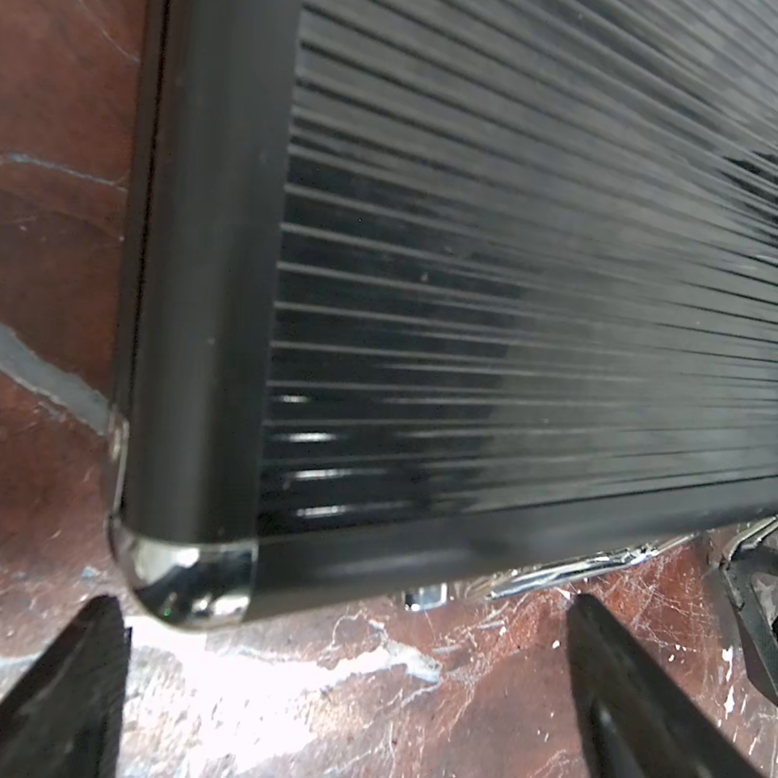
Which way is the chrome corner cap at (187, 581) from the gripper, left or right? left
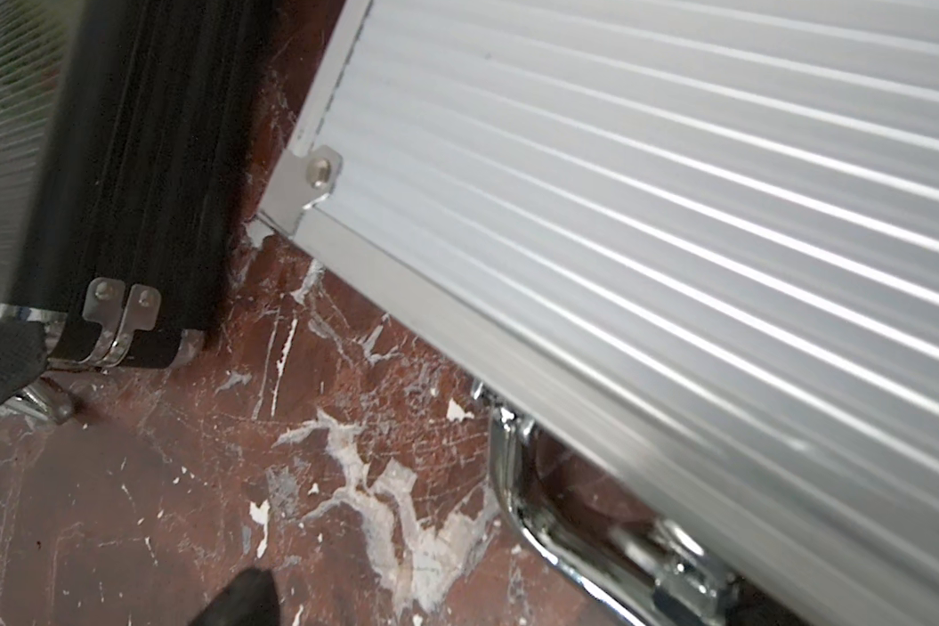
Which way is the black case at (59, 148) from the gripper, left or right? left
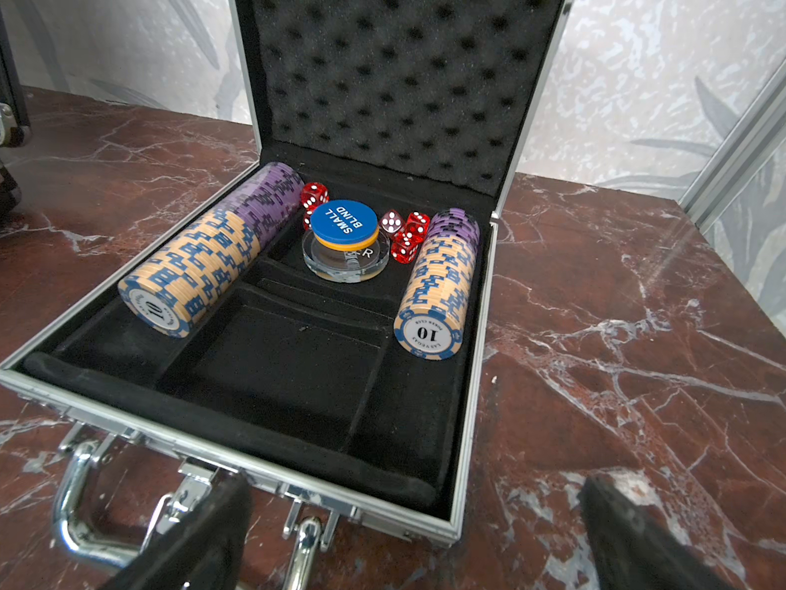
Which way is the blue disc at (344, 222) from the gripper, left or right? left
